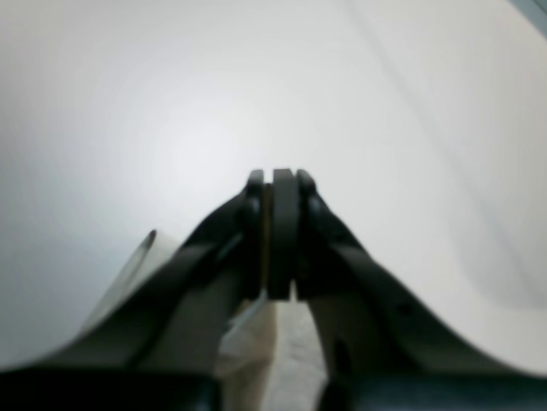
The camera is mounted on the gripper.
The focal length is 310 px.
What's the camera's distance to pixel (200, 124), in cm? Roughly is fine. Somewhere near 20 cm.
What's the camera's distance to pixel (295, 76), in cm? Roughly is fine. Somewhere near 23 cm.
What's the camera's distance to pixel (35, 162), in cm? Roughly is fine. Somewhere near 16 cm.
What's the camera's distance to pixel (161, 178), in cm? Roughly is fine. Somewhere near 18 cm.
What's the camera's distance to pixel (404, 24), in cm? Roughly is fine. Somewhere near 30 cm.
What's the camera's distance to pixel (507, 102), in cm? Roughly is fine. Somewhere near 34 cm.
